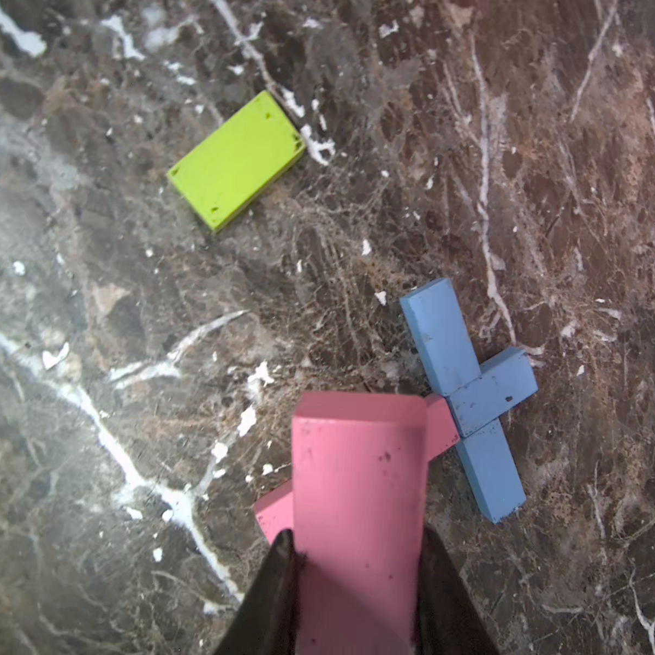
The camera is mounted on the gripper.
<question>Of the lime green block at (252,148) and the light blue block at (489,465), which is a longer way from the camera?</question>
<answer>The light blue block.</answer>
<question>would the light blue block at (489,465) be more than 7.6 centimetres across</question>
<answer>No.</answer>
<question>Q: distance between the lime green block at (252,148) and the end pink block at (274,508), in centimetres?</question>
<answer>16.7 centimetres.</answer>
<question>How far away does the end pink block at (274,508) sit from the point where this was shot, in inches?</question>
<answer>7.5 inches.</answer>
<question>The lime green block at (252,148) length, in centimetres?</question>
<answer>6.0 centimetres.</answer>
